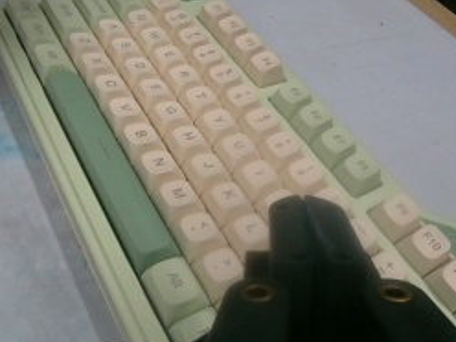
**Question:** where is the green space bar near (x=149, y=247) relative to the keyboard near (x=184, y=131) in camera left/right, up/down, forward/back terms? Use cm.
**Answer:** left 0.5 cm; down 5.2 cm; back 3.7 cm

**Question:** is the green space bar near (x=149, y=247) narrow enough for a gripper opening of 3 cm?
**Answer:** yes

